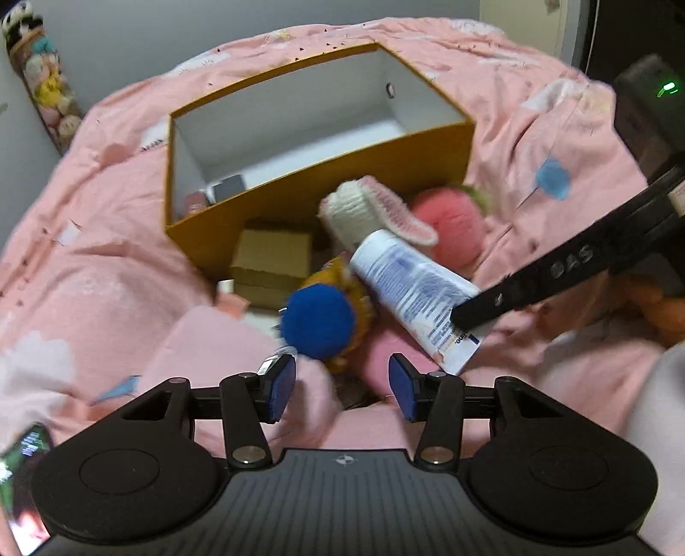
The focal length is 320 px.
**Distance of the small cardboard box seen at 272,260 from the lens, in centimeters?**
24 cm, roughly.

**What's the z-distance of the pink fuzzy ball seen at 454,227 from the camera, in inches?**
Maybe 11 in.

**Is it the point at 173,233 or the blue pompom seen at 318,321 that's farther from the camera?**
The point at 173,233 is further away.

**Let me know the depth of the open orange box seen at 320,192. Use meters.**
Roughly 0.27 m.

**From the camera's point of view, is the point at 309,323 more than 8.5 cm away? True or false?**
True.

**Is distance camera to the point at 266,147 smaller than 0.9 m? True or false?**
True.

